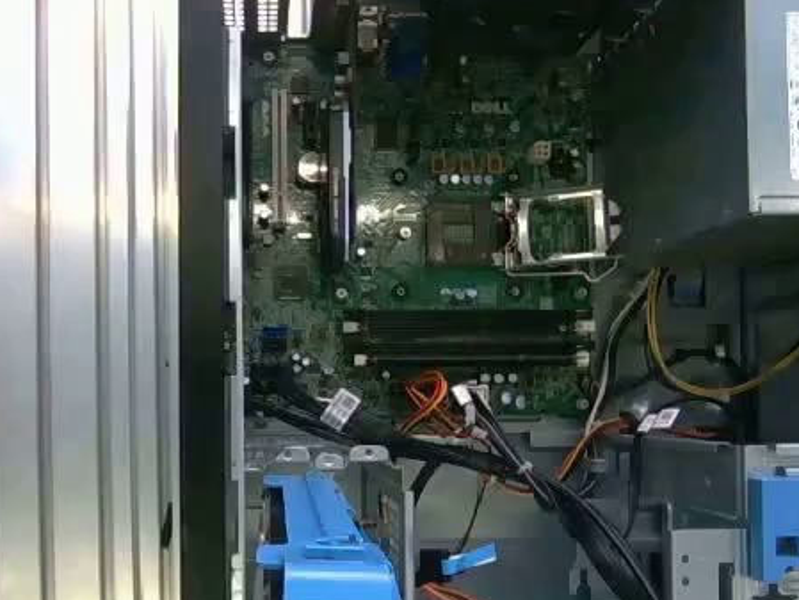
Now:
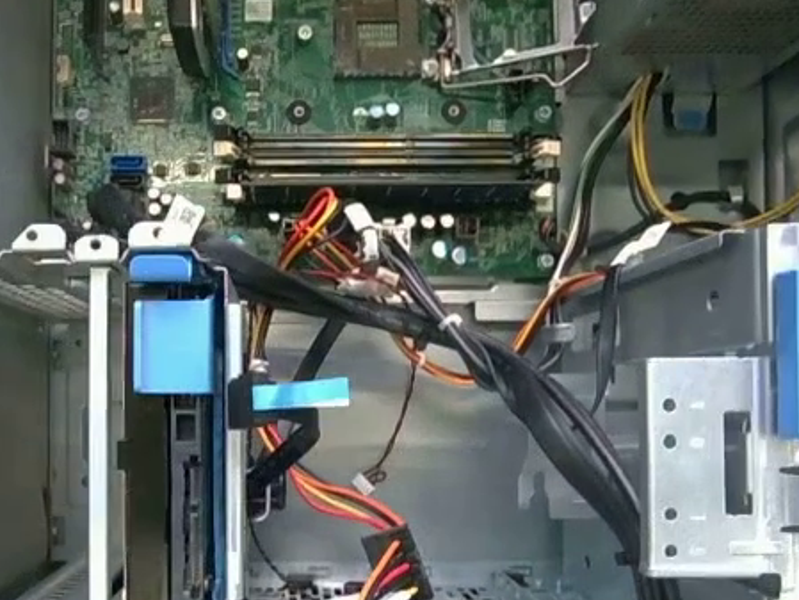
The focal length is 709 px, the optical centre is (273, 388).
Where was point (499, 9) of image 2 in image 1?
[547, 214]
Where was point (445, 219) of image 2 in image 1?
[511, 377]
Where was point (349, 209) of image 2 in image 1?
[455, 389]
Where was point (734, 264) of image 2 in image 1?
[723, 461]
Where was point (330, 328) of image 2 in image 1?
[432, 464]
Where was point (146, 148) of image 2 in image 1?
[286, 318]
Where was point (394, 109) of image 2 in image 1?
[471, 291]
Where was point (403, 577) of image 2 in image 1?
out of view
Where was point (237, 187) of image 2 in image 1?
[363, 357]
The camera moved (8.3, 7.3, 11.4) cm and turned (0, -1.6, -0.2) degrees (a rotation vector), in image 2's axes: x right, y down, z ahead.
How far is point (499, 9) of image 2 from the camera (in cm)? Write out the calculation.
Match in image 1: (547, 214)
Lens distortion: small
With the camera's turn undone = (547, 214) rotated by (0, 1.6, 0.2) degrees = (571, 213)
Disparity in y = 213 - 9 = 204 px
Pixels from centre = 213 - 388 = -175 px
Depth = (focal length × move down - pixels from centre × move ahead) / disparity = (709 × 7.3 - (-175) × 11.4) / 204 = (5175.7 - (-1995)) / 204 = 7170.7 / 204 = 35.2 cm
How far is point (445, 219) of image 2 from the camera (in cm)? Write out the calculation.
Match in image 1: (511, 377)
Lens distortion: small
With the camera's turn undone = (511, 377) rotated by (0, 1.6, 0.2) degrees = (533, 378)
Disparity in y = 378 - 219 = 159 px
Pixels from centre = 378 - 388 = -10 px
Depth = (focal length × move down - pixels from centre × move ahead) / disparity = (709 × 7.3 - (-10) × 11.4) / 159 = (5175.7 - (-114)) / 159 = 5289.7 / 159 = 33.3 cm
